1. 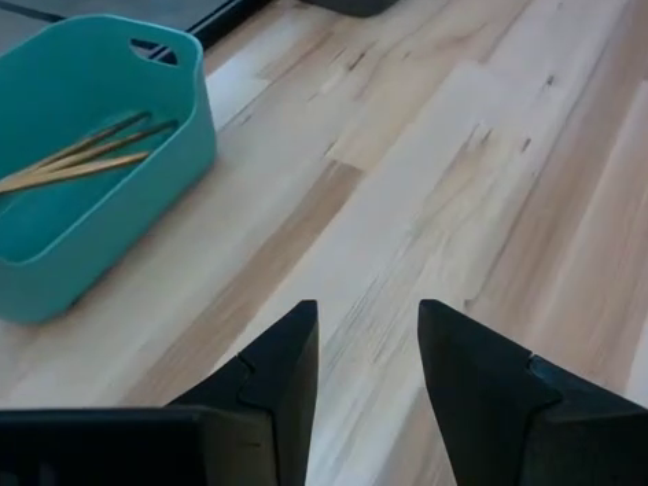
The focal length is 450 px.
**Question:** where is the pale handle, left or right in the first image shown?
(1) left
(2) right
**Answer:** (1)

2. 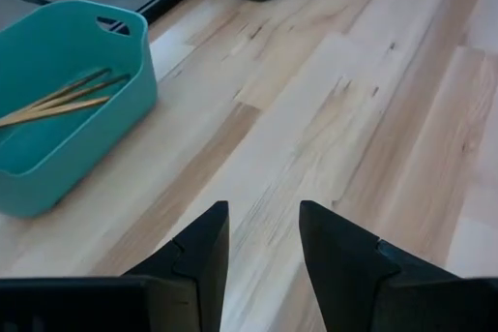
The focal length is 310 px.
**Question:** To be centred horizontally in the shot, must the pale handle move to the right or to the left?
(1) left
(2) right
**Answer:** (2)

